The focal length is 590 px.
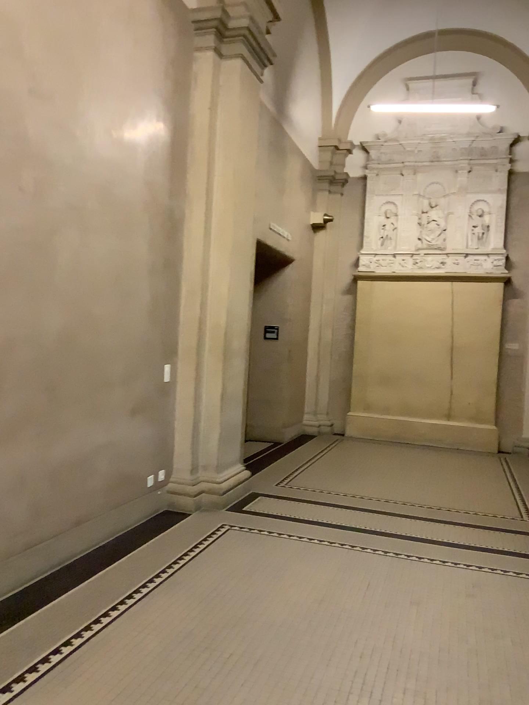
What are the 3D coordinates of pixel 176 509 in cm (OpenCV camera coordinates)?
(-74, 132, 487)

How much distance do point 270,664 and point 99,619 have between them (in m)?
0.92

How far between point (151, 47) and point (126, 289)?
73.7 inches

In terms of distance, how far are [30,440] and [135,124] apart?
2380mm

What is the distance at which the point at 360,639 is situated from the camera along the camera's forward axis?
2.94m

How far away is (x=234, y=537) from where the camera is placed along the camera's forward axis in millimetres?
4328

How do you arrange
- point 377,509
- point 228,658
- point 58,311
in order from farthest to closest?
point 377,509 > point 58,311 > point 228,658

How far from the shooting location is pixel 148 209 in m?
4.55

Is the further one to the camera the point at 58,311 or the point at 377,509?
the point at 377,509

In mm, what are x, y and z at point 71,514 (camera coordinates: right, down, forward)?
(-1247, 1059, 3770)

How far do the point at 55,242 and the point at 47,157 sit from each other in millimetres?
479

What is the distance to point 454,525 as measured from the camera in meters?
4.73

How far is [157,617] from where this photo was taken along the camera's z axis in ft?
10.0

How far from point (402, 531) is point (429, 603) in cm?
122

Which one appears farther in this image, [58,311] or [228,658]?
[58,311]

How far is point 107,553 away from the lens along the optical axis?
3900mm

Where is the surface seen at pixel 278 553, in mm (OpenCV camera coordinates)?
(87, 1403, 4047)

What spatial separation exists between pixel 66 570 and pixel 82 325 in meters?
1.52

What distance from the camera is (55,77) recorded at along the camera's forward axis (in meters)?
3.35

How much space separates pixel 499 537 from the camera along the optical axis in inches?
180

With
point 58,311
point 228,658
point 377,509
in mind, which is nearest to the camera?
point 228,658

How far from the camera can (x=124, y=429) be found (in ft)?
14.4
